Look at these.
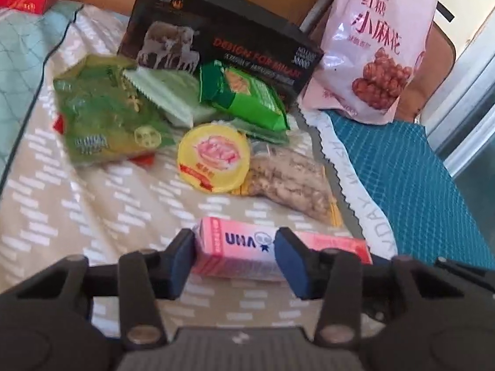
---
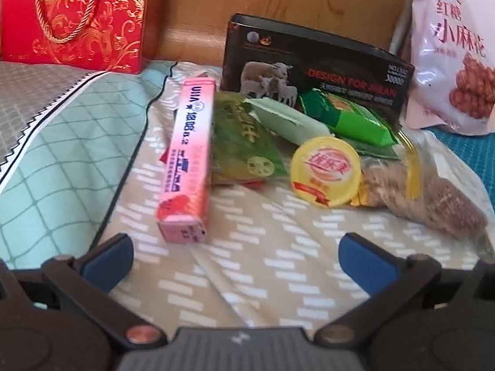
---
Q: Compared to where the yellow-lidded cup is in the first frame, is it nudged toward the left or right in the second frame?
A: right
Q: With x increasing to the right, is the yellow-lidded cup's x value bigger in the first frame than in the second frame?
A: no
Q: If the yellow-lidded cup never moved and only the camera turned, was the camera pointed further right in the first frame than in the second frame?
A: yes
